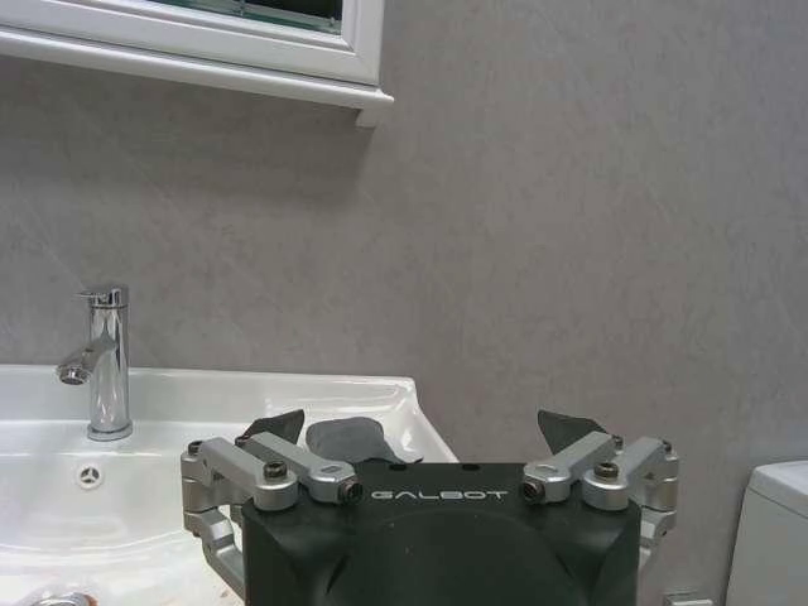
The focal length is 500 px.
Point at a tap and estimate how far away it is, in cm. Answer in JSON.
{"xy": [82, 365], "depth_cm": 50.7}
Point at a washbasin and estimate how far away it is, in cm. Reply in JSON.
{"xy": [91, 510], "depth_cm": 56.5}
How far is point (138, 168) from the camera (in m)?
0.652
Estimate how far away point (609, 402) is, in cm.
85.7
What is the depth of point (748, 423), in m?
0.929
